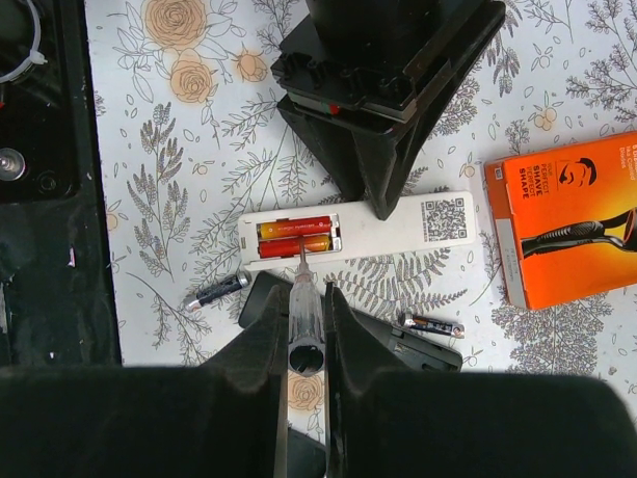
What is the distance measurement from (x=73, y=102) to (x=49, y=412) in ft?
0.903

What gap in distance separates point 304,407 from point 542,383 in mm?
259

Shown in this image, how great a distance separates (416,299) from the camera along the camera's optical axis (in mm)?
278

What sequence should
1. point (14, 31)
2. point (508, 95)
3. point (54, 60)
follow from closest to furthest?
point (14, 31) < point (54, 60) < point (508, 95)

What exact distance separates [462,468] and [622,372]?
0.348m

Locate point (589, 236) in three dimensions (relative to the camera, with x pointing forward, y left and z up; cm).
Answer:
(26.8, -17.8, 0.2)

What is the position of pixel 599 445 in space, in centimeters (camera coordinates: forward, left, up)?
(3.1, -2.1, -1.6)

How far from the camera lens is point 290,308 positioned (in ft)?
0.389

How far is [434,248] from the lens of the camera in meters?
0.278

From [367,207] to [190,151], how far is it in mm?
118

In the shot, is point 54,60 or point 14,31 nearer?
point 14,31

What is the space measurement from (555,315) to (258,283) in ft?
0.690

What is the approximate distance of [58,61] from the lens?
0.248 metres

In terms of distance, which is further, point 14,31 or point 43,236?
point 43,236

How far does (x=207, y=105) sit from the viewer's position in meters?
0.261

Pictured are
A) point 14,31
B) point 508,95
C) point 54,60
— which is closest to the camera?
point 14,31

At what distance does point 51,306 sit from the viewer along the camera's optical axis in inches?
10.07

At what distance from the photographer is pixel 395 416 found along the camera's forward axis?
32 millimetres

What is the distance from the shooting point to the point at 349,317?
10.9 centimetres

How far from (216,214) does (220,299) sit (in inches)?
2.17

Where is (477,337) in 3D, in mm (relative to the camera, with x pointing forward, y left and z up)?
(283, -110, -68)

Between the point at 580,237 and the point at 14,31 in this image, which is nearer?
the point at 14,31

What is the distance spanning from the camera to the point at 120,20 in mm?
254
